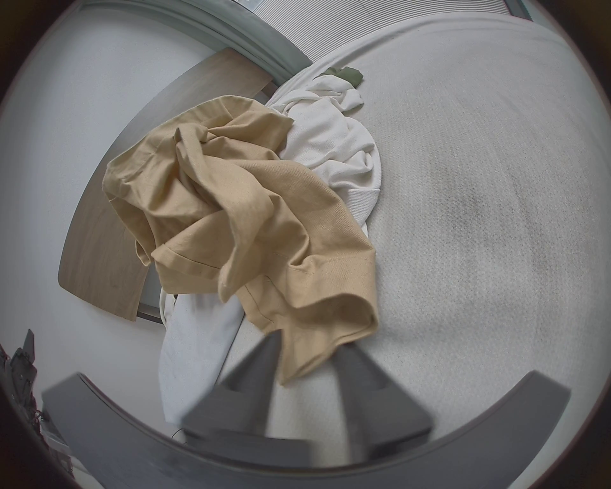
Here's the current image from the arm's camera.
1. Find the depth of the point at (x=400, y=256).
The depth is 7.5 centimetres.
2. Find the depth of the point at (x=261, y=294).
The depth is 11.6 centimetres.
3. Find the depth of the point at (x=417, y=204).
The depth is 7.7 centimetres.
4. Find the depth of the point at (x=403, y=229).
The depth is 7.8 centimetres.
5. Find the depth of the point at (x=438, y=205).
The depth is 6.9 centimetres.
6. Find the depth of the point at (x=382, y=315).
The depth is 7.0 centimetres.
